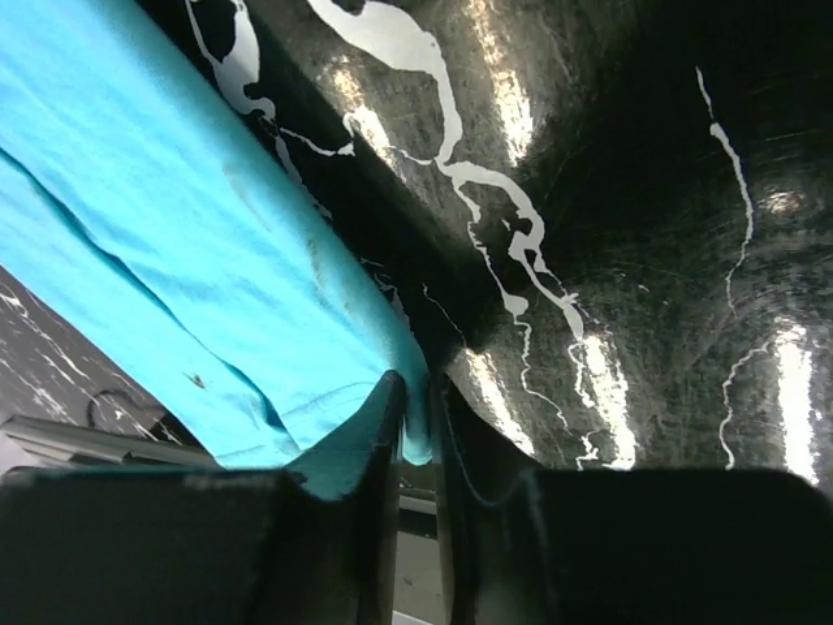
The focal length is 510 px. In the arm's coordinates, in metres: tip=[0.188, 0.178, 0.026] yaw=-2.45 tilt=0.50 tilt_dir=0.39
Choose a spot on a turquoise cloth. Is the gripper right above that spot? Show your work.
Turquoise cloth: at (151, 222)
Going straight down, the gripper lands at: (442, 344)
Error right in the image: about -0.105 m
Error up in the image: about 0.024 m
Image right, in the arm's axes = (cos(yaw), sin(yaw)) = (cos(-2.45), sin(-2.45)) = (-0.770, -0.638)
Image up, in the arm's axes = (-sin(yaw), cos(yaw)) = (0.638, -0.770)
Move = error right * image right + error up * image up = -0.105 * (-0.770, -0.638) + 0.024 * (0.638, -0.770) = (0.096, 0.049) m
Target = tip + move = (0.188, 0.178) + (0.096, 0.049) = (0.284, 0.227) m
Distance to move = sqrt(0.096^2 + 0.049^2) = 0.108 m
Lined up (within 0.02 m)? 0.108 >= 0.02, so no
